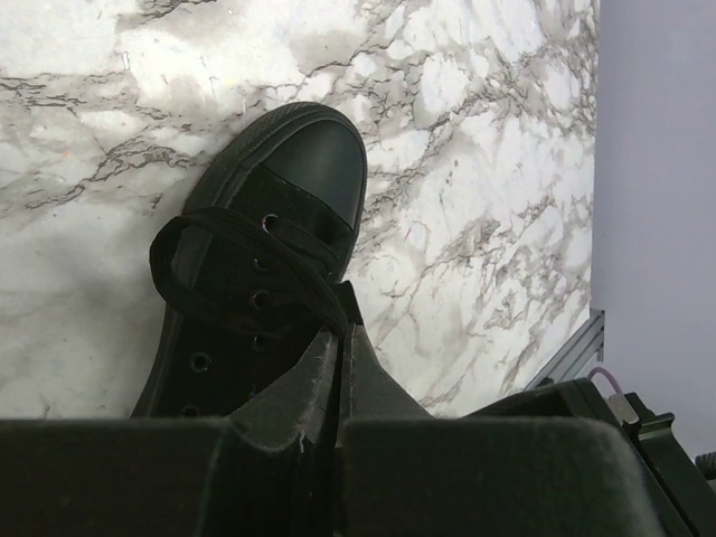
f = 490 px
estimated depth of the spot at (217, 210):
19.4 cm.
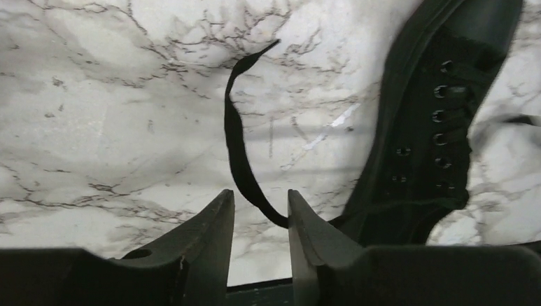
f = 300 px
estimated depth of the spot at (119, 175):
20.2 cm.
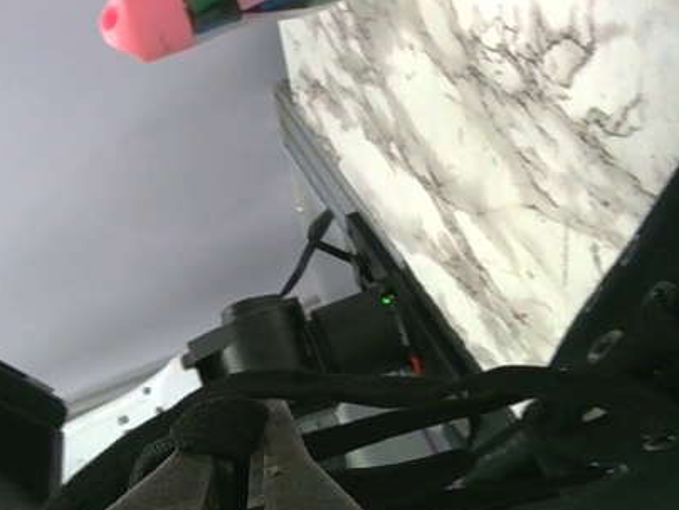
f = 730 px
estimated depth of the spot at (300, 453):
10.2 cm.
